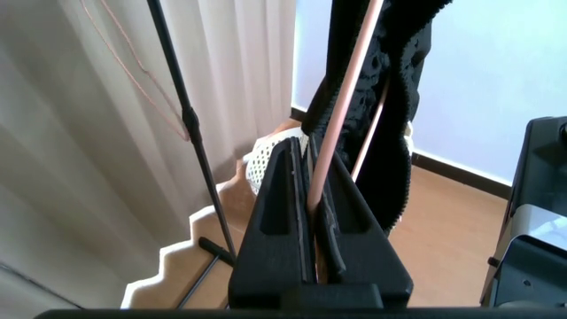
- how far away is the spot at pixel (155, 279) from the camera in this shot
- The range from the camera to the spot at pixel (155, 279) is 47.8 inches.
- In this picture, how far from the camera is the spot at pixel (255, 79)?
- The spot at pixel (255, 79) is at a depth of 46.2 inches.
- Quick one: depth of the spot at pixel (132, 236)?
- The spot at pixel (132, 236) is at a depth of 39.8 inches.
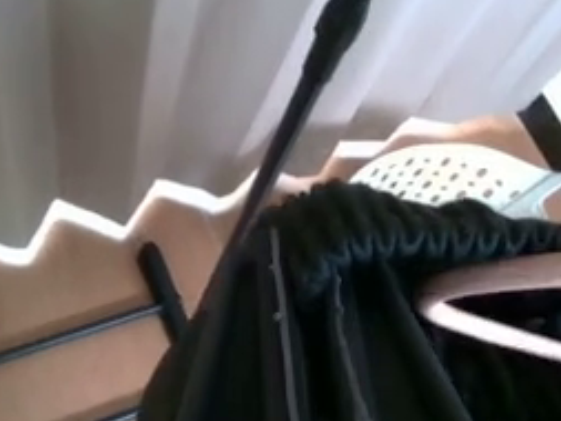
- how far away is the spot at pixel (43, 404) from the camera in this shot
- The range from the camera to the spot at pixel (43, 404) is 45.6 inches.
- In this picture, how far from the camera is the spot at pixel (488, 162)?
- The spot at pixel (488, 162) is at a depth of 49.4 inches.
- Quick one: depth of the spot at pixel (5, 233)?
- The spot at pixel (5, 233) is at a depth of 46.6 inches.
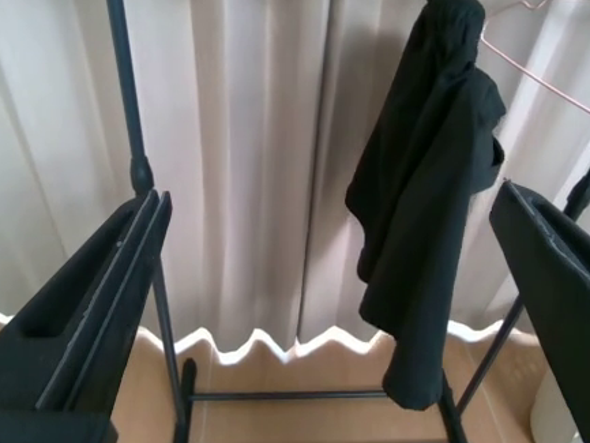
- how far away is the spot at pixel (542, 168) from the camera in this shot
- The range from the camera to the spot at pixel (542, 168) is 39.0 inches.
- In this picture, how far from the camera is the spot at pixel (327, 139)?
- The spot at pixel (327, 139) is at a depth of 38.0 inches.
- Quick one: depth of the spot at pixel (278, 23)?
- The spot at pixel (278, 23) is at a depth of 32.0 inches.
